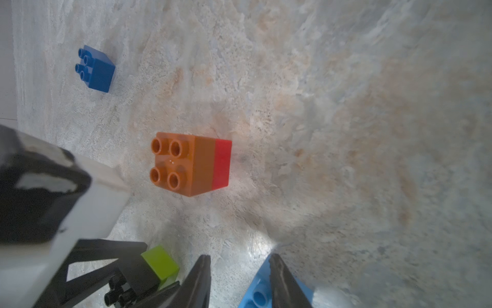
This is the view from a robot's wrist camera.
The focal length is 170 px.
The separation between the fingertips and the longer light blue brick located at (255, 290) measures 0.019 meters.
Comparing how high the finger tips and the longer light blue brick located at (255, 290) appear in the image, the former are higher.
